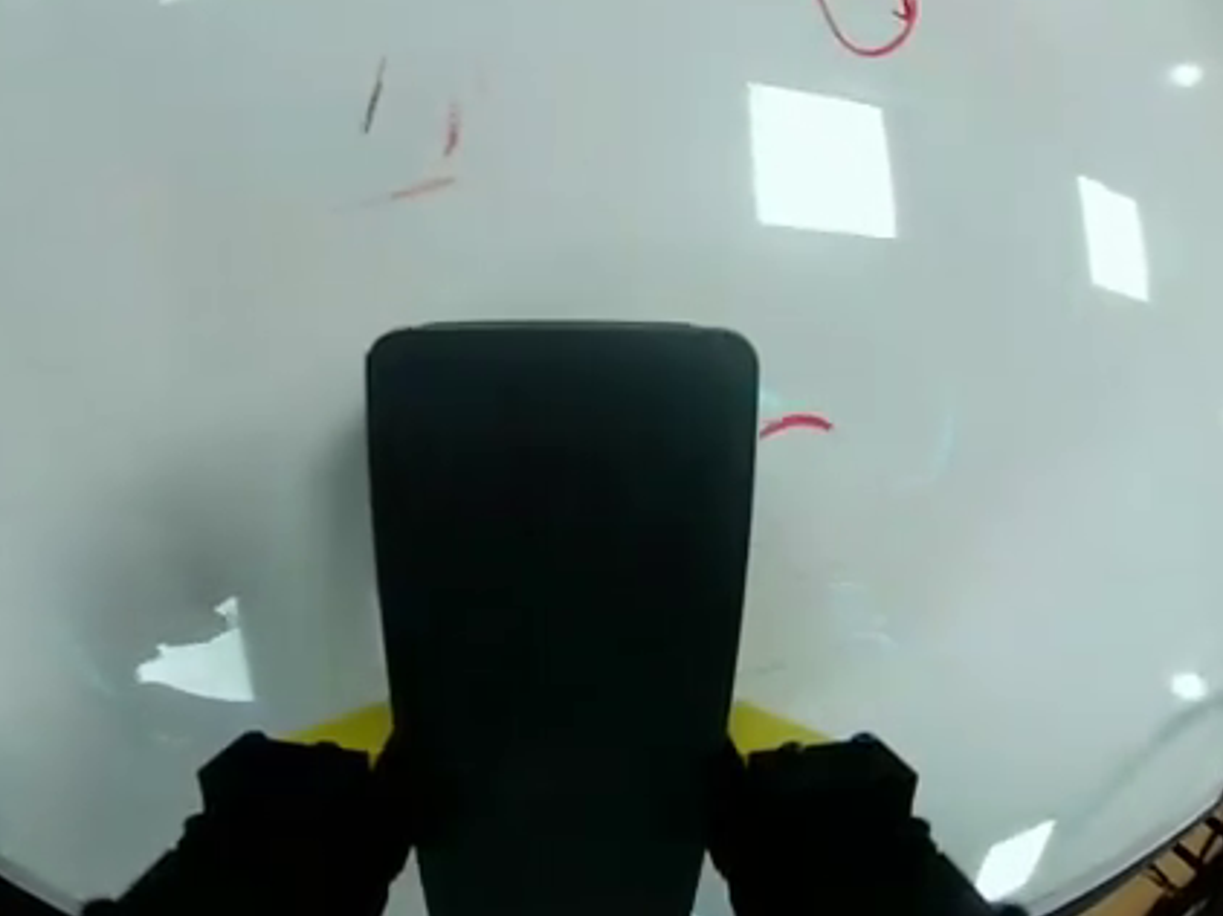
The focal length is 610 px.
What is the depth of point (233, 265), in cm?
10.1
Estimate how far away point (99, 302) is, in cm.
10.0
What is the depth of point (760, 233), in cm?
10.3
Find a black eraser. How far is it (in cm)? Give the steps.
Location: (563, 627)
Opposite edges: (383, 640), (737, 640)
Size in pixels = 737 - 383 = 354 px
True size ≈ 4.9 cm
Depth = focal length * true size / size in pixels = 610 * 4.9 / 354 = 8.4 cm
